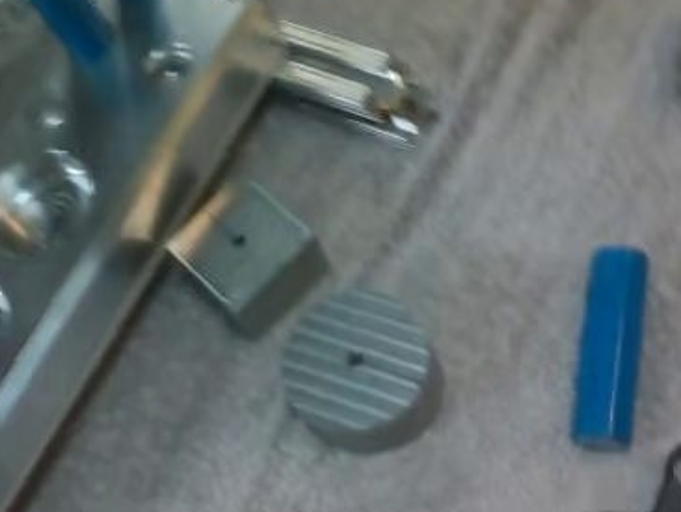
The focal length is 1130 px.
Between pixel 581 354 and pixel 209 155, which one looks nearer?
pixel 581 354

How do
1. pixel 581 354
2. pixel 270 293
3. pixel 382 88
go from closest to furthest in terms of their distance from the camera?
pixel 581 354 < pixel 270 293 < pixel 382 88

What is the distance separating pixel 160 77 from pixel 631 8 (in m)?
0.177

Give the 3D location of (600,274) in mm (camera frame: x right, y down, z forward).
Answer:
(84, 6, 376)

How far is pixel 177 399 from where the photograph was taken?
0.408 m

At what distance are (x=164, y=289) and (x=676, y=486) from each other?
19.3 cm

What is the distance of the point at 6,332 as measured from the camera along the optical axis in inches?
14.58

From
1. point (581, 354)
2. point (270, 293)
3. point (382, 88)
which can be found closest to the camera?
point (581, 354)

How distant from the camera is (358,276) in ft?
1.347

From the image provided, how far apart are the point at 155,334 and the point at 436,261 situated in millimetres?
108

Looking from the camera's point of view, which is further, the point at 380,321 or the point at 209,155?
the point at 209,155

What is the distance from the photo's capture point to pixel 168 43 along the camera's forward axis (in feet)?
1.329

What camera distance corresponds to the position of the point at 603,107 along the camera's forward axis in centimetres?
41.8

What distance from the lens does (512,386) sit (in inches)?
15.01

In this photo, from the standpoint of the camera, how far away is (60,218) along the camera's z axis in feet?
1.265

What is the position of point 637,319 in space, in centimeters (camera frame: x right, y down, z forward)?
(9.4, 2.0, 37.0)

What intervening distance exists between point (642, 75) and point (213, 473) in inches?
8.26

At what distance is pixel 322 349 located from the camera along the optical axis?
0.372 metres

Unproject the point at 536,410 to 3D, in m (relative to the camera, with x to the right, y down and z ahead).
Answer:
(0.064, 0.051, 0.376)

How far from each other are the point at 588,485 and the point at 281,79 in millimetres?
184

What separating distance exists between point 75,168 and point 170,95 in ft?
0.137

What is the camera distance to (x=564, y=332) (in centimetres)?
38.5
